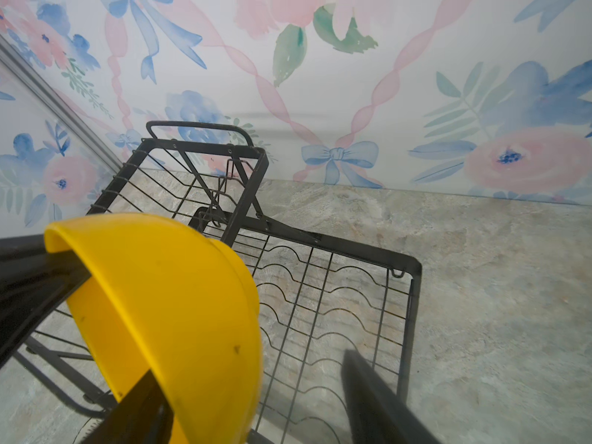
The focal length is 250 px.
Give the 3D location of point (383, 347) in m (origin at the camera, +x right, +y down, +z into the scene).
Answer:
(0.126, 0.174, 0.388)

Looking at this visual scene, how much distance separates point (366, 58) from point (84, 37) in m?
0.501

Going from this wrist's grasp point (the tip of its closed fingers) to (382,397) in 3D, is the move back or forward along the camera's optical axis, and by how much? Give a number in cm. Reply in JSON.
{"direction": "back", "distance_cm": 2.0}

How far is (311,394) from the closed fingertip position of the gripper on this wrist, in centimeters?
33.5

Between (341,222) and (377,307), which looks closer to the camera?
(377,307)

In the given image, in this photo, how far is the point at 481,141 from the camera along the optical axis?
1.360 feet

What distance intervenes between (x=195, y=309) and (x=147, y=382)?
0.093 feet

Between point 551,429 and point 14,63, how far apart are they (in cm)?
108.3

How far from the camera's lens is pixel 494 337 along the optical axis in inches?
15.11

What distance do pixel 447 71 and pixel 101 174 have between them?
87.4 centimetres

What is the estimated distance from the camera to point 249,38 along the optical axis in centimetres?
36.0

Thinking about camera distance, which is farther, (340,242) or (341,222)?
(341,222)

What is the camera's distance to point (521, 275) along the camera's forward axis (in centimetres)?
42.0

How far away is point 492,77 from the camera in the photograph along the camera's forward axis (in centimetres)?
34.4

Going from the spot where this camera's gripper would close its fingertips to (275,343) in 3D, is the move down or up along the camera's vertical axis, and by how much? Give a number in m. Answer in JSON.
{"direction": "down", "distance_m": 0.138}

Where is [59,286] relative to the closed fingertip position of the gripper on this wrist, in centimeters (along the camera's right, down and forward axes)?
(-8.9, -2.4, 0.2)

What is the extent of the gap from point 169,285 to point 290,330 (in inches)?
15.08

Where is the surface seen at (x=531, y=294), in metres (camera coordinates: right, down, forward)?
(0.329, 0.097, 0.405)

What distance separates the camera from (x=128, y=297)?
0.179 feet

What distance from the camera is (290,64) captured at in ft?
1.242

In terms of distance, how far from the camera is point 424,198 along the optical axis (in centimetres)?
50.6

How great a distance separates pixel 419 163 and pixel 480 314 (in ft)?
0.779

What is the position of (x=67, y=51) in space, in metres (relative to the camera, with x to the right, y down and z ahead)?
(-0.462, -0.326, 0.440)

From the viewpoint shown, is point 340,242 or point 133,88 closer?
point 340,242

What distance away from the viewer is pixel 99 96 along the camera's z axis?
1.700 feet

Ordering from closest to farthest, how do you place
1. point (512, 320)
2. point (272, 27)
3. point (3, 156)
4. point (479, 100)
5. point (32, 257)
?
1. point (32, 257)
2. point (272, 27)
3. point (479, 100)
4. point (512, 320)
5. point (3, 156)

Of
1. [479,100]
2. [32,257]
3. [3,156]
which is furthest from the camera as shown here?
[3,156]
